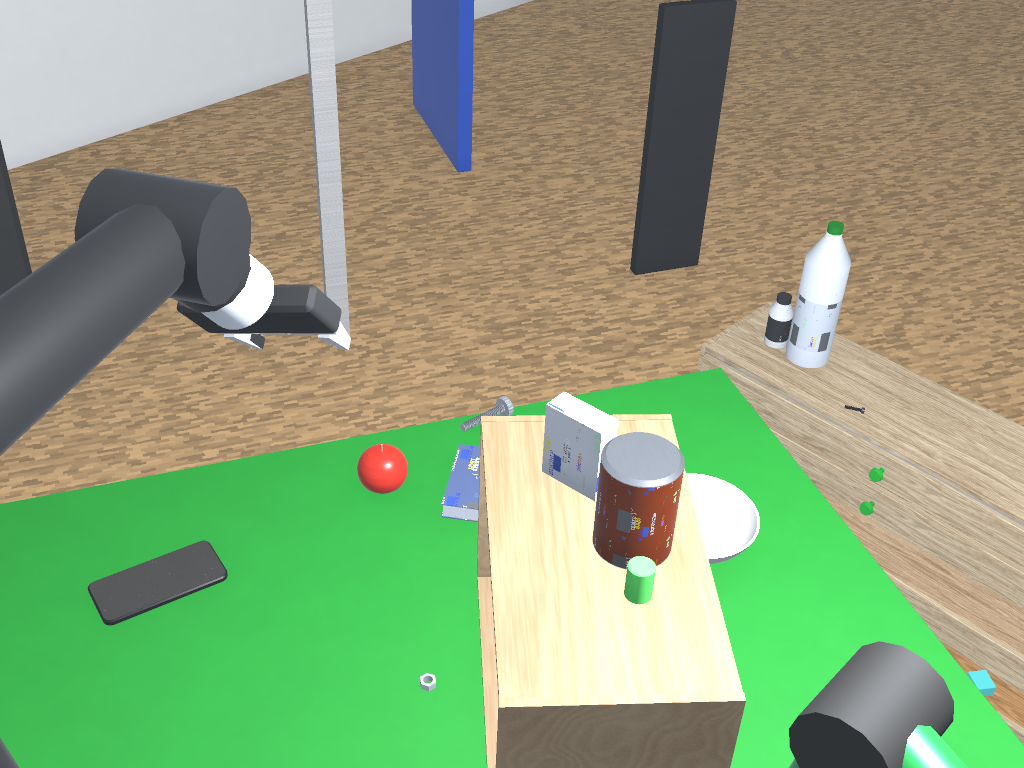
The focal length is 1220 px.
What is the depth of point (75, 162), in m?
4.03
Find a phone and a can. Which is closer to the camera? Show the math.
Phone: pixel (156, 582), depth ≈ 139.6 cm
Can: pixel (637, 498), depth ≈ 105.5 cm
Depths: 105.5 < 139.6
Closer to the camera: can
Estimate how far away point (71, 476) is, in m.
2.81
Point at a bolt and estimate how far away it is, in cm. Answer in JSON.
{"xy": [500, 409], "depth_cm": 165.9}
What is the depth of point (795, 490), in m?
1.57
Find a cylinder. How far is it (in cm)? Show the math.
Location: (639, 580)
Endpoints: (636, 603), (643, 557)
Size in pixels = √((643 - 636)² + (603 - 557)²) = 47 px
Physical size ≈ 4.2 cm
Depth = focal length × physical size / size in pixels = 1220 × 4.2 / 47 = 109.0 cm
